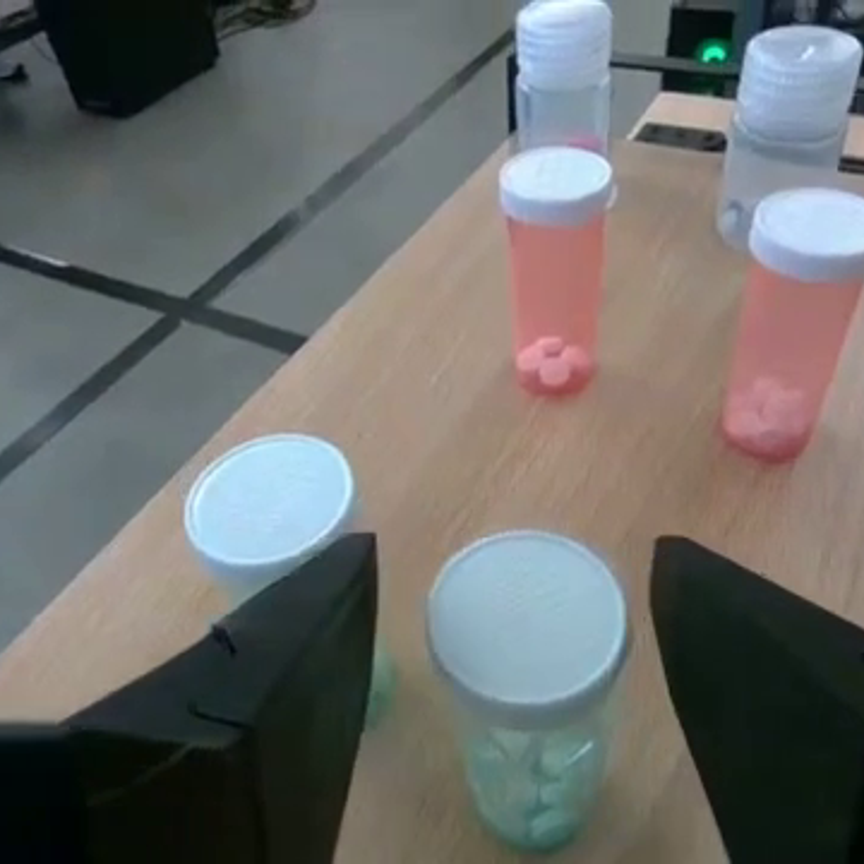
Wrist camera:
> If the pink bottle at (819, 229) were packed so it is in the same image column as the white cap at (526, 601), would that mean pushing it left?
yes
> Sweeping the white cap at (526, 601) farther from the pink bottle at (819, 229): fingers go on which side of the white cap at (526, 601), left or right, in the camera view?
right
